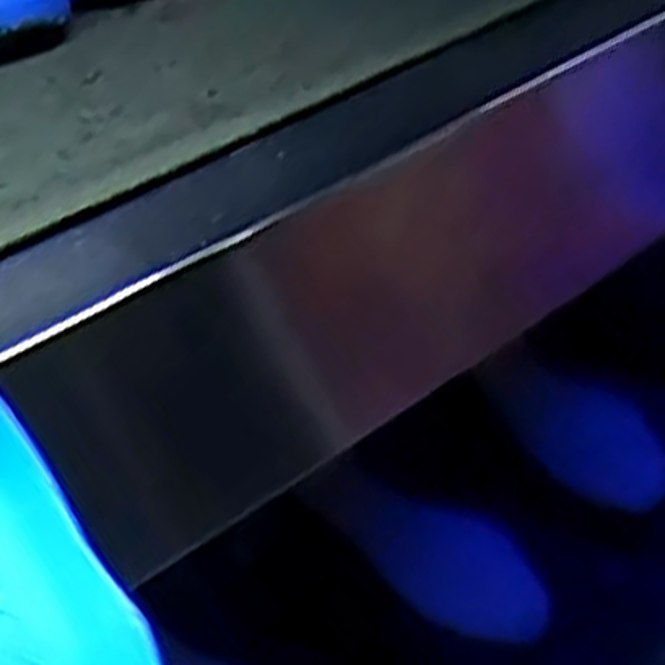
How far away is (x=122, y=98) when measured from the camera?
0.450 metres

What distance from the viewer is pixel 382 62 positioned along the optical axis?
46.4 cm

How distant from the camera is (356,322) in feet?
4.849

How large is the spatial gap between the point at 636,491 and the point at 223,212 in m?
0.681

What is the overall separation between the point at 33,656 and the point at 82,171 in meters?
0.205

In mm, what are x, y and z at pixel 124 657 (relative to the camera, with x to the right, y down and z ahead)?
(-38, 59, 234)

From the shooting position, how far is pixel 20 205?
15.13 inches

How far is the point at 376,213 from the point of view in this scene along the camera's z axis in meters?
1.354

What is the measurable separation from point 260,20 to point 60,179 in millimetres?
155

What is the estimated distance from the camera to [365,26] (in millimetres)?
500

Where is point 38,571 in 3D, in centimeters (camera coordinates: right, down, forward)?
(-5.5, 4.5, 24.0)

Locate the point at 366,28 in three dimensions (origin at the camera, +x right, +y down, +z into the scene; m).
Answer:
(0.013, -0.117, 0.499)

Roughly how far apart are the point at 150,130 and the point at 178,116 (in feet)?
0.039

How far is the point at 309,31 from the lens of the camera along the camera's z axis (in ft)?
1.644

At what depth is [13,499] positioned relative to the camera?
244mm

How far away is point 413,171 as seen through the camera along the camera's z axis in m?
1.264
